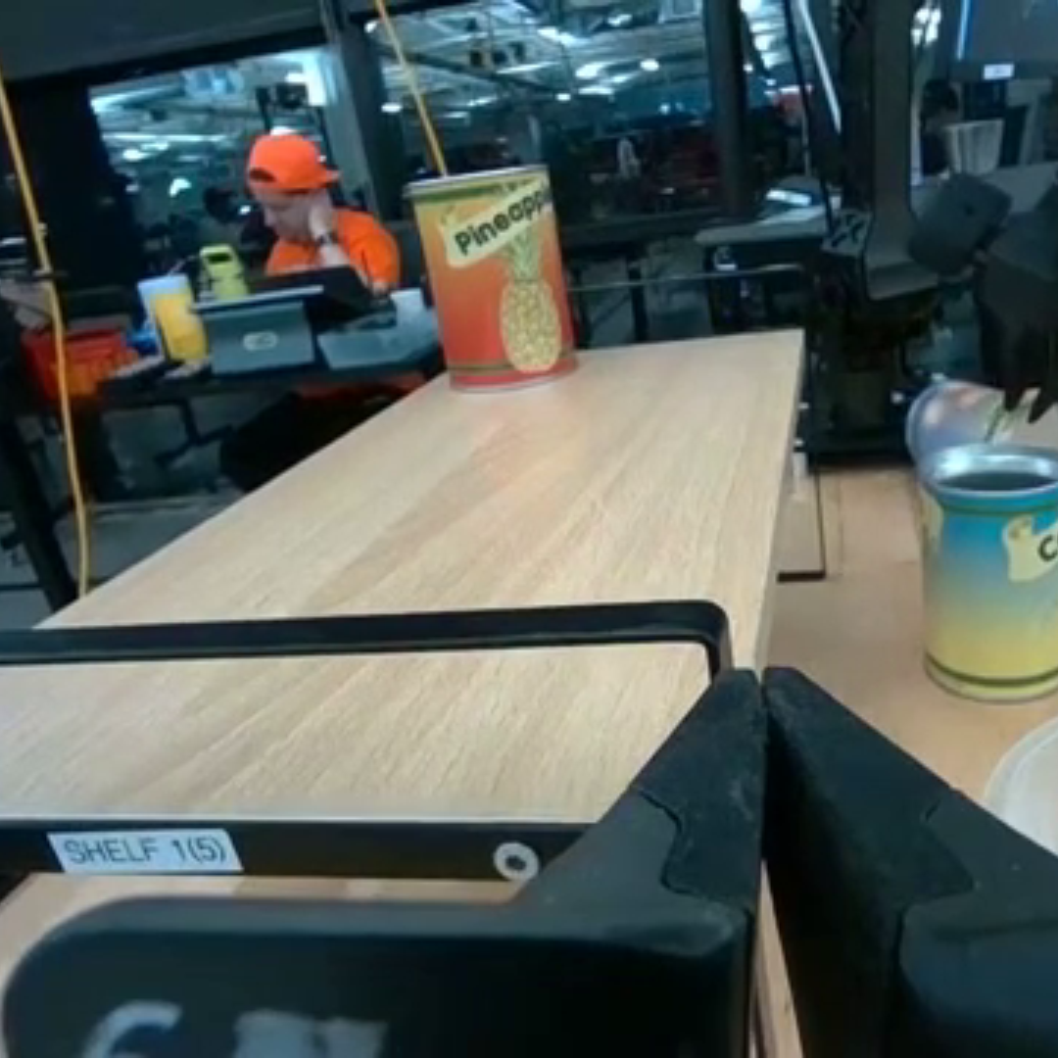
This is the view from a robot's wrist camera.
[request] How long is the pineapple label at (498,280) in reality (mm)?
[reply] 95
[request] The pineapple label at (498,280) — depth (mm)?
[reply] 449
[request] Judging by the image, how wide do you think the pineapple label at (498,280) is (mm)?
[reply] 62
